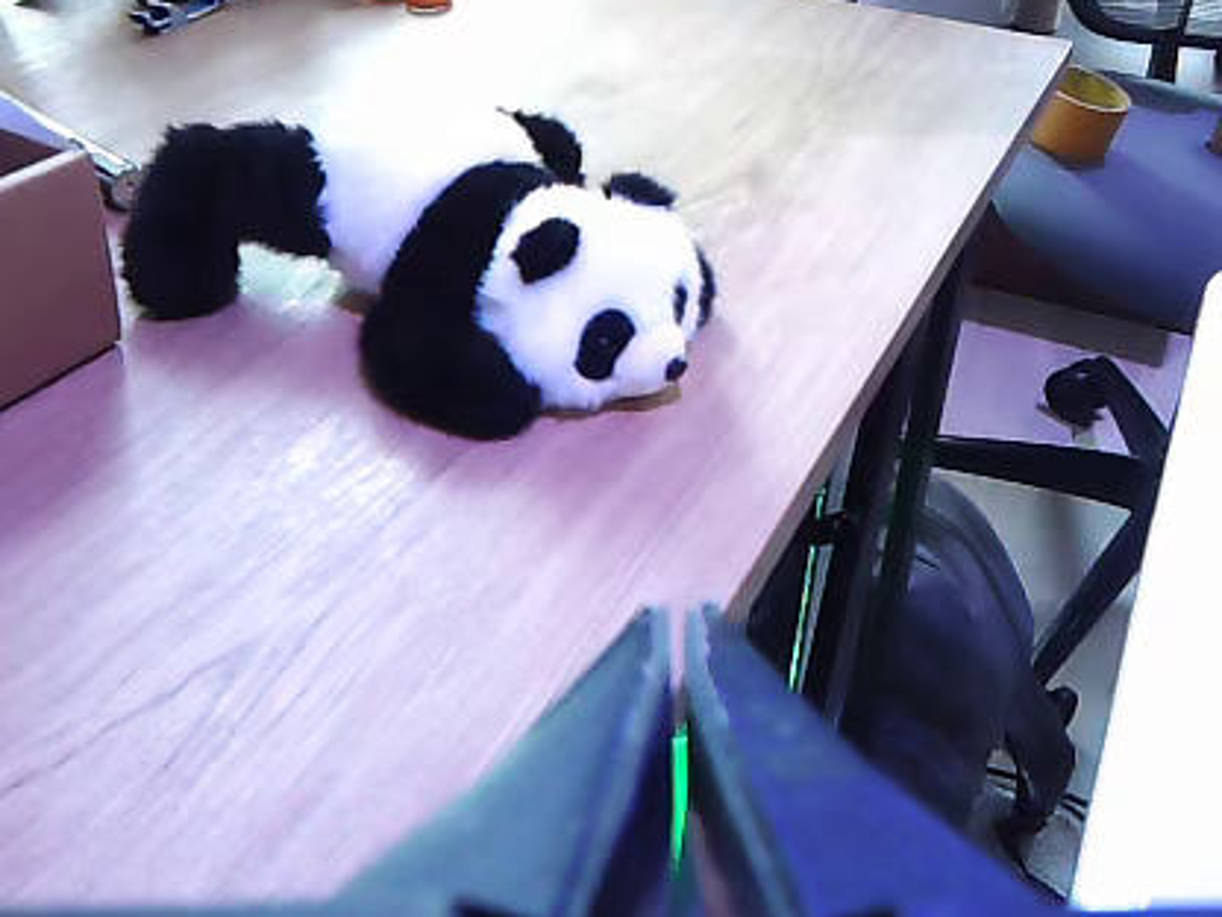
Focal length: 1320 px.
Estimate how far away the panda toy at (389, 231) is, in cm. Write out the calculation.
True size: about 18.3 cm
Edges: (162, 142), (687, 349)
Size in pixels = sqrt((687 - 162)^2 + (349 - 142)^2) = 564 px
Distance = focal length * true size / size in pixels = 1320 * 18.3 / 564 = 42.8 cm
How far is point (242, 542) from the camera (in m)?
0.352
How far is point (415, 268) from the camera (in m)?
0.408
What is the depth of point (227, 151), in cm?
42.8
